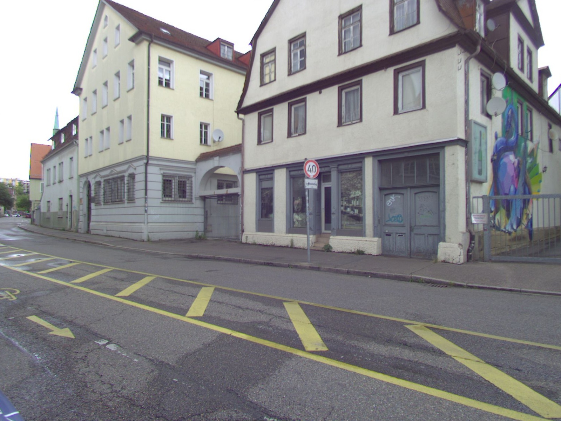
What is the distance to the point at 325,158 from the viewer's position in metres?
14.0

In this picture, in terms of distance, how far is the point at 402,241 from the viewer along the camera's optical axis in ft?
40.1

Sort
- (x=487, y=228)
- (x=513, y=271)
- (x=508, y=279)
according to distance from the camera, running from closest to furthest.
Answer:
1. (x=508, y=279)
2. (x=513, y=271)
3. (x=487, y=228)

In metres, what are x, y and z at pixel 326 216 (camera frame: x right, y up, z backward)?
(1.95, -0.24, -14.98)

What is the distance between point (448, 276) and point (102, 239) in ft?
61.5

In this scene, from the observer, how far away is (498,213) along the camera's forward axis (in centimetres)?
1321

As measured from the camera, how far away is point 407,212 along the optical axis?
12077 mm

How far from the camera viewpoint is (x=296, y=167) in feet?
49.7

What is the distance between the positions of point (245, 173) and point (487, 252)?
10611 mm

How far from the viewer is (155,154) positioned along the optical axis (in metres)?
18.9

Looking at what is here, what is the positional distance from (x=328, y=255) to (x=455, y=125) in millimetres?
5723

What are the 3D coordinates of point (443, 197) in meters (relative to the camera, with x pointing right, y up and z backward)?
(5.00, 0.38, -11.12)

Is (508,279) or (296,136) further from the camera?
(296,136)

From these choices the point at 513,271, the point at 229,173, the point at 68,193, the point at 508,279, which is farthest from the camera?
the point at 68,193

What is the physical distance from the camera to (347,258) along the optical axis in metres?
12.0

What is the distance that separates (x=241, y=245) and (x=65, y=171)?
21866mm

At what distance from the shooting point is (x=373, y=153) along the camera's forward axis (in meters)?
12.7

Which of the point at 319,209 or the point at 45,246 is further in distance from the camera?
the point at 45,246

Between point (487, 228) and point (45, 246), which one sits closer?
point (487, 228)

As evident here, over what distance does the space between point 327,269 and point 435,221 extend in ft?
13.5

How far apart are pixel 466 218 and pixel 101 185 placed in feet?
73.6

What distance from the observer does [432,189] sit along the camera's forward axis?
11.5 meters

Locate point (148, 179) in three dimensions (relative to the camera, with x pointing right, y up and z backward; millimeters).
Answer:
(-7239, 1662, -18819)
